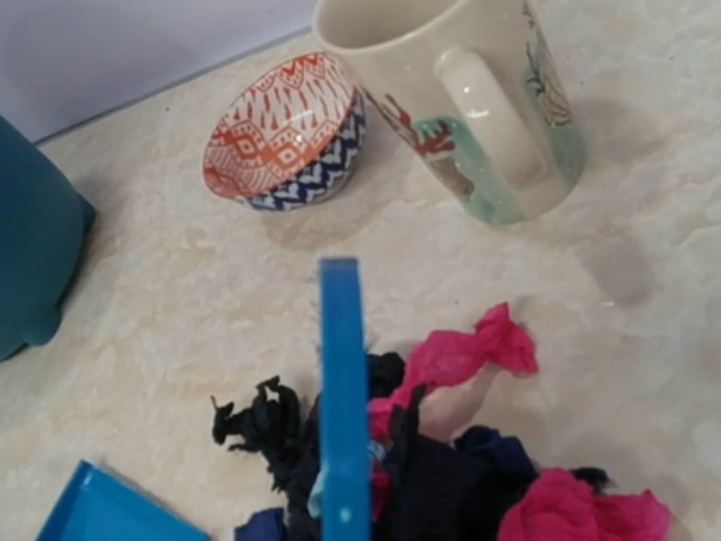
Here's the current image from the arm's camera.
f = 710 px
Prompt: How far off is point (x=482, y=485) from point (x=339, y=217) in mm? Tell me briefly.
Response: 229 mm or so.

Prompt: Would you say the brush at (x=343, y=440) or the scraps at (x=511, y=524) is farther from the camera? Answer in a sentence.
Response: The scraps lie farther out.

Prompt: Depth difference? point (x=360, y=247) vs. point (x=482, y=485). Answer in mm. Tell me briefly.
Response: by 165 mm

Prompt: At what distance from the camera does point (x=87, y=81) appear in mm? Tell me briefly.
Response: Close to 742 mm.

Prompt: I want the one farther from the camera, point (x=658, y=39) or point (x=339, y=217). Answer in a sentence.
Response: Point (x=339, y=217) is more distant.

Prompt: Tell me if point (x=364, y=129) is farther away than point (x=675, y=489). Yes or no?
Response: Yes

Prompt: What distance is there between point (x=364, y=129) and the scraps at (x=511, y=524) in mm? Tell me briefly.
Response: About 270 mm apart.

